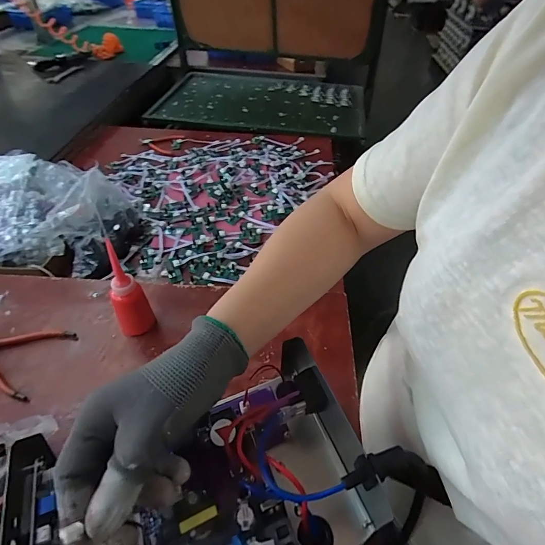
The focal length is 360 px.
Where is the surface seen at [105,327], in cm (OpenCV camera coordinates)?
(-25.1, 8.1, 56.9)

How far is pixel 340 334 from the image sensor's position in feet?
1.840

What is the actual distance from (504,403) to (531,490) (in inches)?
1.53

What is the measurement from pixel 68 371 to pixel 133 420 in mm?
351

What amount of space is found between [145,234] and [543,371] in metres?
0.807

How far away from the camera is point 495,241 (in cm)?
19.4

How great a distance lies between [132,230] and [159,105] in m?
0.827

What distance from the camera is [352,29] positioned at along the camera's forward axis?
5.476 feet

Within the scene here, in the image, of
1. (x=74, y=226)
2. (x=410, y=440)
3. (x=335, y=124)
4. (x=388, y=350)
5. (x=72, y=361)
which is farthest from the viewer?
(x=335, y=124)

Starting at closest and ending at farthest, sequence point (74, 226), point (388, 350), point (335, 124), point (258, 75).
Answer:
point (388, 350), point (74, 226), point (335, 124), point (258, 75)

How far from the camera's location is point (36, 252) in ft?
2.450

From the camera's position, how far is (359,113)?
1.433m

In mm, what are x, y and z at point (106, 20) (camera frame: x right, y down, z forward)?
(-1013, -1541, 2153)

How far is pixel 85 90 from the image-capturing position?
4.539 feet

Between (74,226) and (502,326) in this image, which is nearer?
(502,326)

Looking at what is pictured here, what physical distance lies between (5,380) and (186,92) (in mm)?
1402

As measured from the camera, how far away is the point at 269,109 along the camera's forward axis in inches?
56.37

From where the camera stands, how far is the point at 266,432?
0.294 meters

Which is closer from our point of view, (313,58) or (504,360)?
(504,360)

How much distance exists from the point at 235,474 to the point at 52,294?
1.556ft

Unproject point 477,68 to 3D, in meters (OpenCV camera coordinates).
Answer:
(0.130, -0.130, 0.212)

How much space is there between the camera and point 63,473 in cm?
23.4

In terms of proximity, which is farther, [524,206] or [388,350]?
[388,350]
